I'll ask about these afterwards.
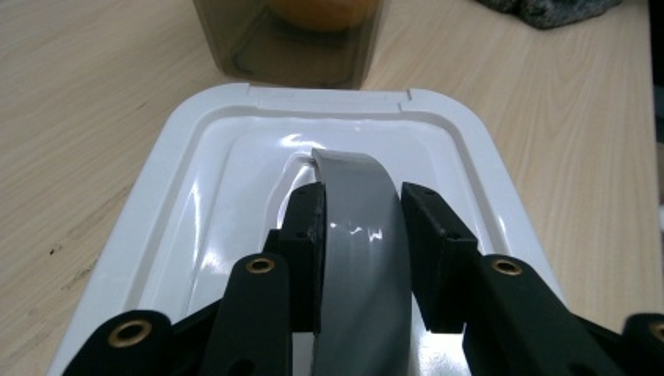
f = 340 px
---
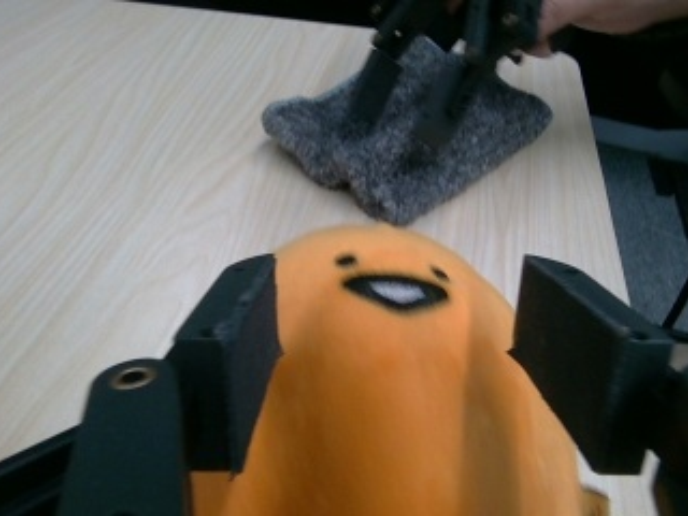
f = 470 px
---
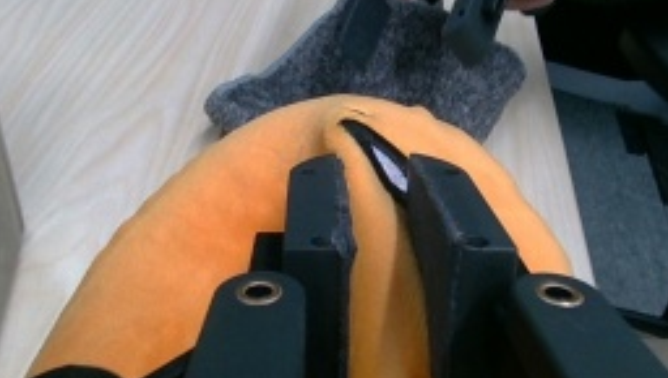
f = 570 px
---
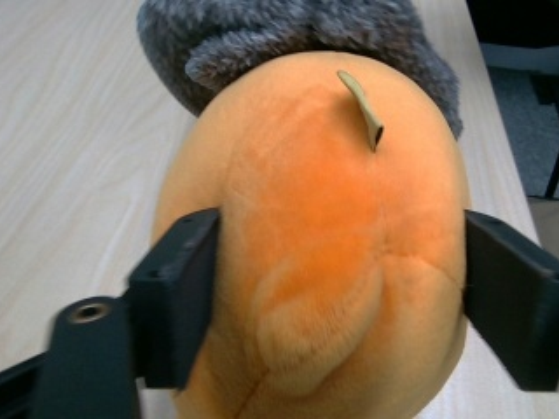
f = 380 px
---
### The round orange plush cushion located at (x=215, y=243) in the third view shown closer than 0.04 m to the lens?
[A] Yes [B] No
B

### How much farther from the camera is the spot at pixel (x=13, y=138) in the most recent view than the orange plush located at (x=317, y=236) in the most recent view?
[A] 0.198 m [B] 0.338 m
A

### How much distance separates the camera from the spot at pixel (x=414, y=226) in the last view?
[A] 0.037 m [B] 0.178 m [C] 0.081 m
C

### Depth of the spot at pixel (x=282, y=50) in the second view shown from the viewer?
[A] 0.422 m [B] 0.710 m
A

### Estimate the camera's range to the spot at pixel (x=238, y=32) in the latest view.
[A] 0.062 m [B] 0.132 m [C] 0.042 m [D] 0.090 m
B

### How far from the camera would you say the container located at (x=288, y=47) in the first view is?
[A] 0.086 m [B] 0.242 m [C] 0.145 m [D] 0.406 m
B

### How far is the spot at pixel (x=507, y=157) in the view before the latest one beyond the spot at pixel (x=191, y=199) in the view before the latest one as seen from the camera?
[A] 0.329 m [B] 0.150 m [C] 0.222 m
C

